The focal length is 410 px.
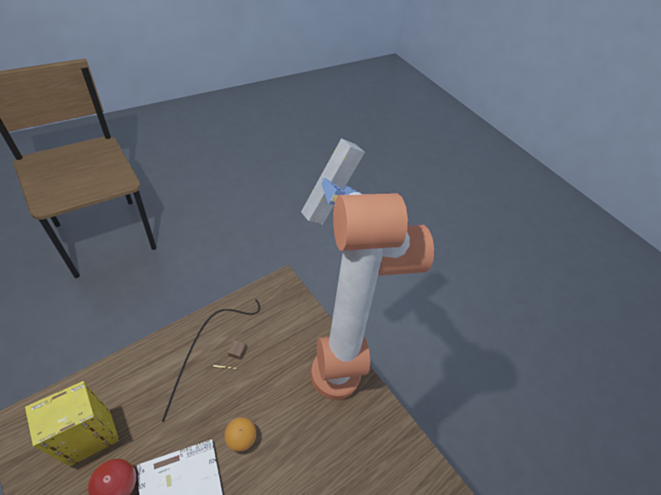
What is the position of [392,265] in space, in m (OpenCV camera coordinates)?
(0.110, 0.031, 0.717)

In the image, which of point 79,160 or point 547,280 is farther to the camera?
point 547,280

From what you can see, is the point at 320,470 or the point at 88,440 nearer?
the point at 88,440

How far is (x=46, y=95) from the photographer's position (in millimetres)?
1723

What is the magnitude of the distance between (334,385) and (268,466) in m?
0.215

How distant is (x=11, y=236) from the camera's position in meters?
2.110

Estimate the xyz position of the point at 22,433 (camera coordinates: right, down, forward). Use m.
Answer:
(-0.626, 0.379, 0.824)

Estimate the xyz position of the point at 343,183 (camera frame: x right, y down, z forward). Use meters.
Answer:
(0.028, -0.142, 0.901)

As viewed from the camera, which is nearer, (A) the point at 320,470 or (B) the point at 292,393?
(A) the point at 320,470

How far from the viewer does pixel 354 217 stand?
2.030 ft

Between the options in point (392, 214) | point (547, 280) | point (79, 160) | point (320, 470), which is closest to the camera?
point (392, 214)

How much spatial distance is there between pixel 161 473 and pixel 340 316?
47.4cm

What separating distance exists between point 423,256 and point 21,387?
1811 mm

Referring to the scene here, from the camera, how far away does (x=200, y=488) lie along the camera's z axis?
794mm

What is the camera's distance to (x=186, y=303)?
2012mm

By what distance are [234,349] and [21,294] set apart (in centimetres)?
155.7

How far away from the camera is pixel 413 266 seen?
73.1 cm

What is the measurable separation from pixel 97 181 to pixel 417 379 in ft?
5.700

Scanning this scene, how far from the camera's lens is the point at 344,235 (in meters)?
0.632

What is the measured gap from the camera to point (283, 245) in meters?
2.326

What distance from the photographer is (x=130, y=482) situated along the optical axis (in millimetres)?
755

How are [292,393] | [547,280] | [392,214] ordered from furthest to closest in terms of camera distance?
[547,280] > [292,393] > [392,214]

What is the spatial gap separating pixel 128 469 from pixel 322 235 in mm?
1754
